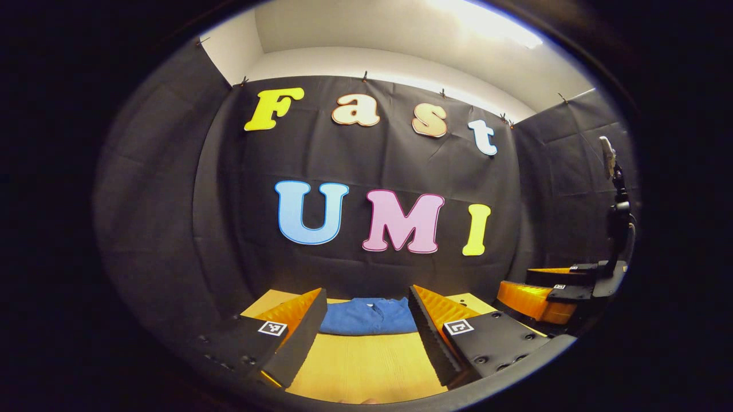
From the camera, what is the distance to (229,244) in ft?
2.363

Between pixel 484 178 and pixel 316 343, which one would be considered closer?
pixel 316 343

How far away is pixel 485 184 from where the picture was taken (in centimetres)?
85.2

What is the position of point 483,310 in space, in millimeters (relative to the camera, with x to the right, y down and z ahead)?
(557, 536, 618)

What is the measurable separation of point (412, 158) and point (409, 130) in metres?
0.176

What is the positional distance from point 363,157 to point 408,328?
2.720 feet

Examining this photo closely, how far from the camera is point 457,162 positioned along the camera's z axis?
2.674 feet

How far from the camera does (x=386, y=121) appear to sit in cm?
78.8

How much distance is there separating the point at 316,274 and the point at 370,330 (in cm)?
38.8

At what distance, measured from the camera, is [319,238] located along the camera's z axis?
2.543 feet

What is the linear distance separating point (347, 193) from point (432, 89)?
960 mm

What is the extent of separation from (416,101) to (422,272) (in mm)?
1035

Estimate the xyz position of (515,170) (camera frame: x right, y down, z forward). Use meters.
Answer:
(0.949, -0.296, 0.854)

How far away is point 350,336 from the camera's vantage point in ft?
1.639

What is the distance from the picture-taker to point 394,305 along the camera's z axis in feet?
2.350

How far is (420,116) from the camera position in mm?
816

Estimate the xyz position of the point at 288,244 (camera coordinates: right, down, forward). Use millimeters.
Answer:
(-352, 169, 761)

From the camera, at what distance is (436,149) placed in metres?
0.822

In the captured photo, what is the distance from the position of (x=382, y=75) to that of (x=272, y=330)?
1.294 m

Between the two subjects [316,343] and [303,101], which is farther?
[303,101]

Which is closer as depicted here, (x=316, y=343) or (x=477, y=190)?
(x=316, y=343)
